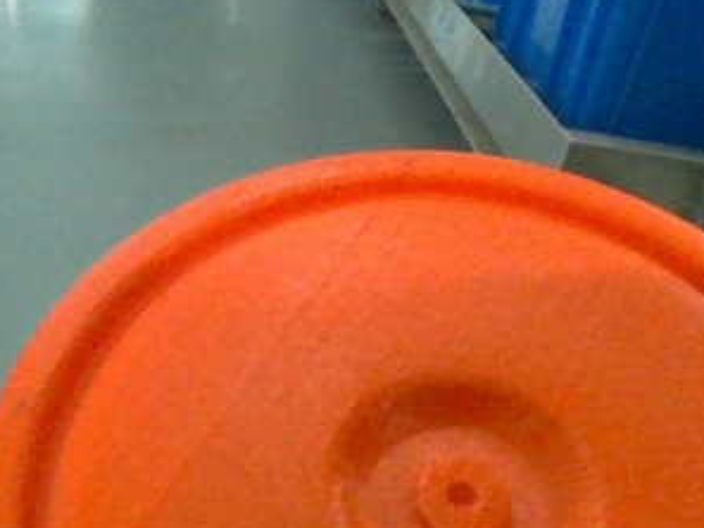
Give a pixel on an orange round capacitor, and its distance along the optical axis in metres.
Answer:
[469,517], 0.069 metres

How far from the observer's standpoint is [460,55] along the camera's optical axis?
45.07 inches

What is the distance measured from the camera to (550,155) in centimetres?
85.0

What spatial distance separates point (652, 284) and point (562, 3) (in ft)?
3.018

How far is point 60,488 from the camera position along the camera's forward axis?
0.069 meters

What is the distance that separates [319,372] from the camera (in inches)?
2.88

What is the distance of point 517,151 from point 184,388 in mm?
882

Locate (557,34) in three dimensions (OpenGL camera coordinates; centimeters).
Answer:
(18.7, 21.2, -91.9)

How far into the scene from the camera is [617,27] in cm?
82.3

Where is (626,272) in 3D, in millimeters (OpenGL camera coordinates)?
(21, -1, -76)

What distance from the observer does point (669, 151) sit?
83.8 cm

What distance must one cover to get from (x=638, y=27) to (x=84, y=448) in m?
0.822

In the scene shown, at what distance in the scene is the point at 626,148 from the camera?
823 millimetres

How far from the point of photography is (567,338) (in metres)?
0.074

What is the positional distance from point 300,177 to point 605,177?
793mm
